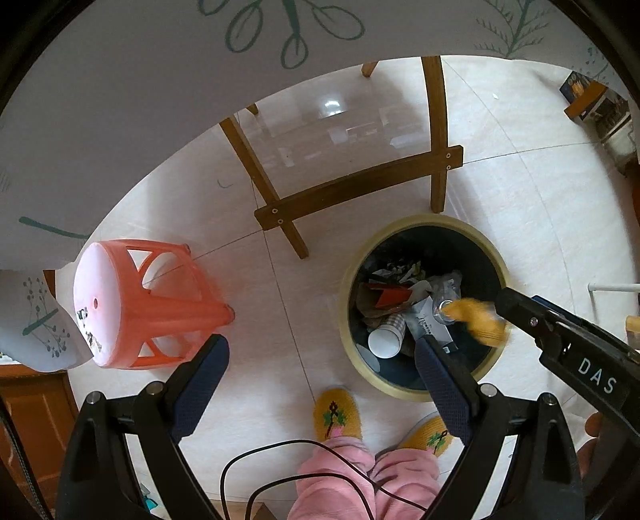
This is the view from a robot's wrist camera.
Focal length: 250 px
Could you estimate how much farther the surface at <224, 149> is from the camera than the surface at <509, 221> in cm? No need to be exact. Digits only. 17
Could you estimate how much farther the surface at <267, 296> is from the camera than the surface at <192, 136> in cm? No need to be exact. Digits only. 51
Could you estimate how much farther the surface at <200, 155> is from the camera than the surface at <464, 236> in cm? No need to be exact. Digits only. 38
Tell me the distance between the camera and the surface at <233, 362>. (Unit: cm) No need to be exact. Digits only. 57
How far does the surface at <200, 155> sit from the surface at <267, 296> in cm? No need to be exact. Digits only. 51
